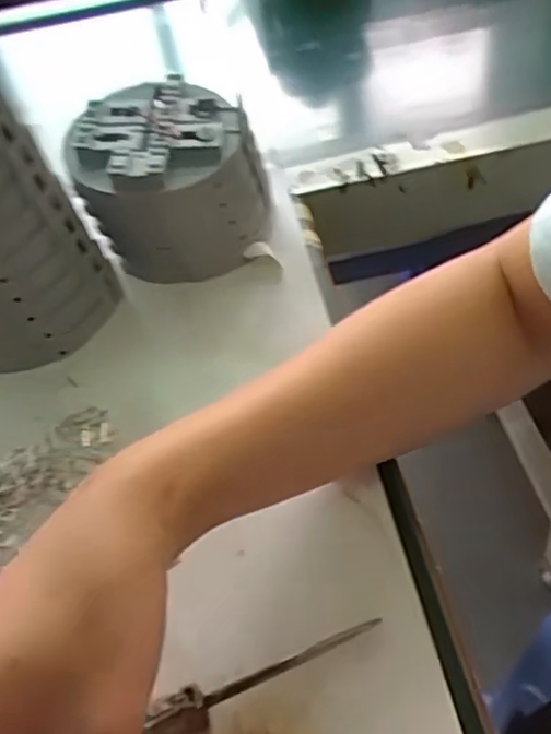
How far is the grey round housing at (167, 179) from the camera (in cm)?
43.9
